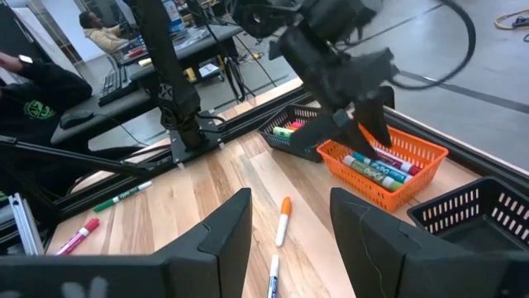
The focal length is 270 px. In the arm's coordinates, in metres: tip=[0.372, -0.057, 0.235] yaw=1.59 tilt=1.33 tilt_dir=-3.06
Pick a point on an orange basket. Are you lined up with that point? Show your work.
Orange basket: at (416, 150)
Going straight down, the gripper lands: below the picture
Error right in the picture ≈ 0.168 m
Error up in the picture ≈ 0.249 m
Picture right, in the arm's axes = (cos(yaw), sin(yaw)) = (cos(1.59), sin(1.59)) = (-0.019, 1.000)
Picture up, in the arm's axes = (-sin(yaw), cos(yaw)) = (-1.000, -0.019)
Move = error right × picture right + error up × picture up = 0.168 × (-0.019, 1.000) + 0.249 × (-1.000, -0.019) = (-0.252, 0.163) m
Goal = tip + move = (0.372, -0.057) + (-0.252, 0.163) = (0.120, 0.106) m
Length of the move = √((-0.252)² + 0.163²) = 0.300 m
Lined up (within 0.02 m)? 0.300 ≥ 0.02, so no
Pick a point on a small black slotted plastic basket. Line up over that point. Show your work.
Small black slotted plastic basket: at (476, 216)
Going straight down, the gripper lands: below the picture
Error right in the picture ≈ 0.193 m
Error up in the picture ≈ 0.140 m
Picture right, in the arm's axes = (cos(yaw), sin(yaw)) = (cos(1.59), sin(1.59)) = (-0.019, 1.000)
Picture up, in the arm's axes = (-sin(yaw), cos(yaw)) = (-1.000, -0.019)
Move = error right × picture right + error up × picture up = 0.193 × (-0.019, 1.000) + 0.140 × (-1.000, -0.019) = (-0.144, 0.190) m
Goal = tip + move = (0.372, -0.057) + (-0.144, 0.190) = (0.228, 0.133) m
Length of the move = √((-0.144)² + 0.190²) = 0.238 m
Lined up already (within 0.02 m)? 0.238 ≥ 0.02, so no
